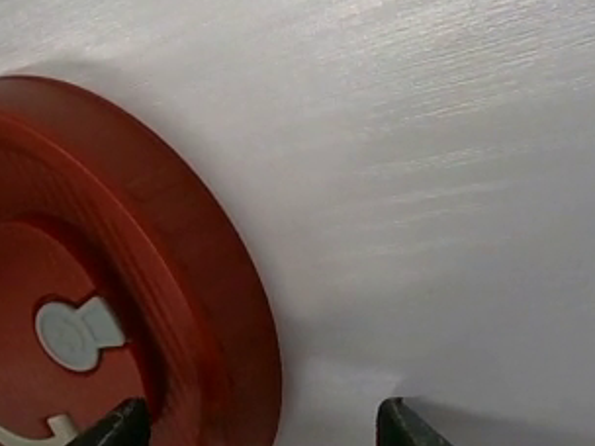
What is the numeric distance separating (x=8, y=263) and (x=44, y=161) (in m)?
0.029

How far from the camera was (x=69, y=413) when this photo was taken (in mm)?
168

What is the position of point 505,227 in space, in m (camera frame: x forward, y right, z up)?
(0.123, 0.033, -0.001)

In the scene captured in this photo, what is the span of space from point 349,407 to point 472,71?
0.069 m

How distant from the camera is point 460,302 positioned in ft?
0.430

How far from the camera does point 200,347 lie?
140 mm

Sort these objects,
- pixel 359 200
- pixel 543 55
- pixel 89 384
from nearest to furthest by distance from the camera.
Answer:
1. pixel 543 55
2. pixel 359 200
3. pixel 89 384

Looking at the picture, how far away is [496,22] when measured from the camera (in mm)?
114

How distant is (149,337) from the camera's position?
15.2cm

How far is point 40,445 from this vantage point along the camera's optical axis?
0.584ft

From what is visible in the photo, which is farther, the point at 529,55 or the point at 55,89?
the point at 55,89

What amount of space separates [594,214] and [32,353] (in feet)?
0.389

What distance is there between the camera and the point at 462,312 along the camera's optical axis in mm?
132

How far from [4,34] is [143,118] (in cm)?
3.7

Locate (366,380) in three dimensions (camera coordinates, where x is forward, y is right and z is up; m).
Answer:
(0.146, 0.013, -0.030)

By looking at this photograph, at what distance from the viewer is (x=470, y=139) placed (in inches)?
4.77

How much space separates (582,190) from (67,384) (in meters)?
0.112

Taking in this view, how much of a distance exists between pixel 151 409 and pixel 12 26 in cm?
8.3

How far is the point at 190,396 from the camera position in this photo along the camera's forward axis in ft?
0.491

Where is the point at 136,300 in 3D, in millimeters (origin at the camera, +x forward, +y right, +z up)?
(149, -32, -15)

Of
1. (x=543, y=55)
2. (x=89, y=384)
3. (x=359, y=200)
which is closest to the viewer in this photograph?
(x=543, y=55)

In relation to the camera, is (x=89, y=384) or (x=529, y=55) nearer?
(x=529, y=55)
